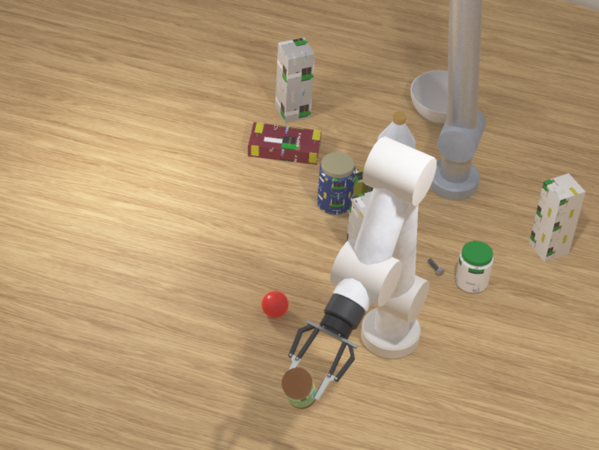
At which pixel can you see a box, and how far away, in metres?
(556, 217), 3.131 metres

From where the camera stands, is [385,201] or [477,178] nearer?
[385,201]

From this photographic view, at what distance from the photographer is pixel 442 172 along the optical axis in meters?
3.37

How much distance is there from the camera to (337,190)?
10.668 ft

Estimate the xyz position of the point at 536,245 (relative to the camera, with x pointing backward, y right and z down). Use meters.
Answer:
(-3.247, 0.559, 0.049)

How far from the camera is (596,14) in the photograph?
3.95 metres

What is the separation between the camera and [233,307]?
3087 mm

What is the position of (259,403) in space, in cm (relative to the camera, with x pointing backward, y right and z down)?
(-290.1, -8.4, 37.5)

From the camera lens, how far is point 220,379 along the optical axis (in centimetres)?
294.1

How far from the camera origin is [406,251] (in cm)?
276.6

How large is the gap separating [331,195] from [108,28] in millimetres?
927

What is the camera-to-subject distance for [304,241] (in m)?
3.25

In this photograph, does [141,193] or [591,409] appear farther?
[141,193]

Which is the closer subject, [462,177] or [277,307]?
[277,307]

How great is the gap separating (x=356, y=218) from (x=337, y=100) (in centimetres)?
58.1

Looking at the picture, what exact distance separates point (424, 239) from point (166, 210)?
0.62 m

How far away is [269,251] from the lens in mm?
3217

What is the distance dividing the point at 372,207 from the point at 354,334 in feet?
1.67
